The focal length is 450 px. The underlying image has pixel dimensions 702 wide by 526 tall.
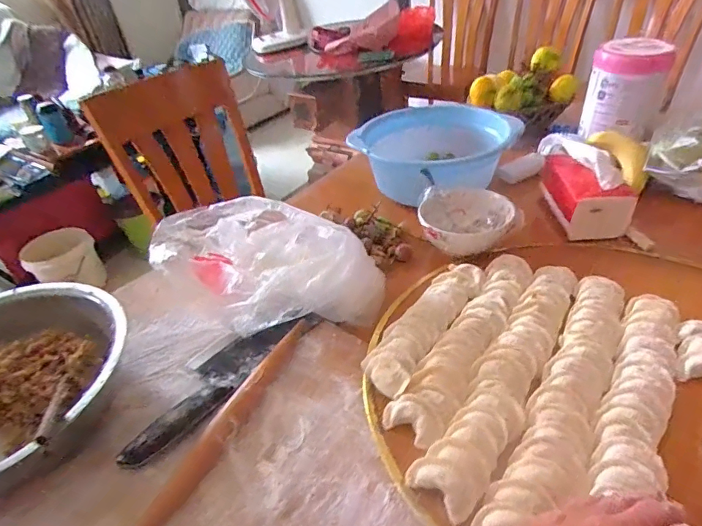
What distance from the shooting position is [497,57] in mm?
2553

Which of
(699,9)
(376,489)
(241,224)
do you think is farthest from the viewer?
(699,9)

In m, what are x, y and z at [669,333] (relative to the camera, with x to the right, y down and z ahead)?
(0.353, 0.080, 0.487)

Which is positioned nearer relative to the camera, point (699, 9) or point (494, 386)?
point (494, 386)

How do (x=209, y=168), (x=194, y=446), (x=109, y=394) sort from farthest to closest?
(x=209, y=168) → (x=109, y=394) → (x=194, y=446)

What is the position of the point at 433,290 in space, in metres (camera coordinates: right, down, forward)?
(0.107, 0.039, 0.580)

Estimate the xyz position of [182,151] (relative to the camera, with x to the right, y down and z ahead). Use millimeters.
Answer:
(-508, -328, 1391)

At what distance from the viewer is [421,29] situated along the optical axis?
84.19 inches

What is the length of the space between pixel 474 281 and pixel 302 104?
174.5 centimetres

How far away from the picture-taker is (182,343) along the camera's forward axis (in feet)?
1.809

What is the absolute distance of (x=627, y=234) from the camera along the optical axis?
68.9 cm

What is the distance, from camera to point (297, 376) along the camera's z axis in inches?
19.40

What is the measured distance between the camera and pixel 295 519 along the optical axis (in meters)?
0.364

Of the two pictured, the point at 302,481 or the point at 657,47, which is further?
the point at 657,47

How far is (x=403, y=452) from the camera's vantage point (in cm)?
39.8

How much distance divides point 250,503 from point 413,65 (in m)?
2.645

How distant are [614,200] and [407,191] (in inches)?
12.59

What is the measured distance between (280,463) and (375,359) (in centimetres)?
14.5

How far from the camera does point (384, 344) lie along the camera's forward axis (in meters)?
0.502

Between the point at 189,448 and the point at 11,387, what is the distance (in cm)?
21.4

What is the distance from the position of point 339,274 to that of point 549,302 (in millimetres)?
260

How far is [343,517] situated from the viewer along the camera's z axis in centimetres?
36.2

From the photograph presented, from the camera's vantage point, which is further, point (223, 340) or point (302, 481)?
point (223, 340)
